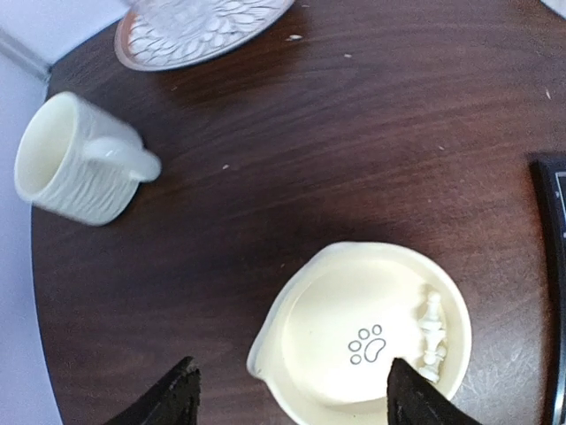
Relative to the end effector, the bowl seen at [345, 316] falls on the right.
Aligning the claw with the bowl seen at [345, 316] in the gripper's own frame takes 1.3 in to the right and 1.9 in down.
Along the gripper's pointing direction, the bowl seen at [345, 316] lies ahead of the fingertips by 3.2 in.
